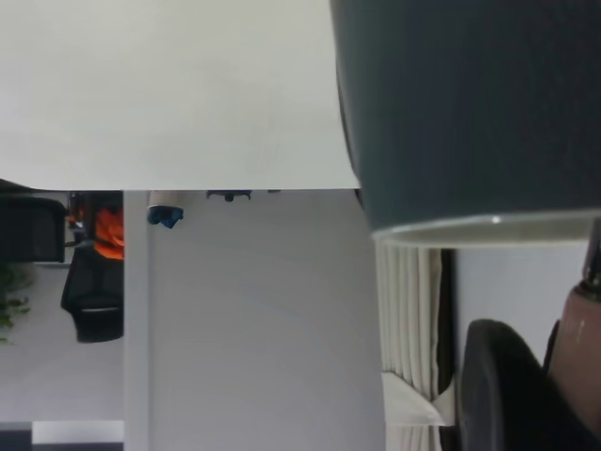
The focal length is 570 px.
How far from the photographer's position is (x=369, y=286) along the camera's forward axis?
1521mm

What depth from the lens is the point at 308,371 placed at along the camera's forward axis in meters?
1.489

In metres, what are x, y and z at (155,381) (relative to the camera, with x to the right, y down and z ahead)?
(-0.386, 0.379, 1.475)

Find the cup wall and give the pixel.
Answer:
(470, 113)

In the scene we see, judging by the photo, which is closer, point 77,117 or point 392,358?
point 77,117

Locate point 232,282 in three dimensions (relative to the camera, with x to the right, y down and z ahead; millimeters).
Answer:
(-195, 131, 1509)

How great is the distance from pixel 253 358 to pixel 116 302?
112.61 inches

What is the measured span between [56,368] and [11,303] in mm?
681

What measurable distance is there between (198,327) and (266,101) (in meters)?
1.199

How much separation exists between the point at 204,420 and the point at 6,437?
13.983 ft

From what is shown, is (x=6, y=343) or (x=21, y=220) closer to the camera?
(x=21, y=220)

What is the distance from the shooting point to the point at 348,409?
1.483 meters

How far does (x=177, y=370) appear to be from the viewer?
4.853 feet

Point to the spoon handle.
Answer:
(582, 347)

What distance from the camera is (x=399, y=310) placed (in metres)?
1.263

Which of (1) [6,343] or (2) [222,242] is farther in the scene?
(1) [6,343]

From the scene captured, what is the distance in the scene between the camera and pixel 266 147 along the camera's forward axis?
481mm

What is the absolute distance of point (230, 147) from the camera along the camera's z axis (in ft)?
1.584

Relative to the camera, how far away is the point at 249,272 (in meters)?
1.513
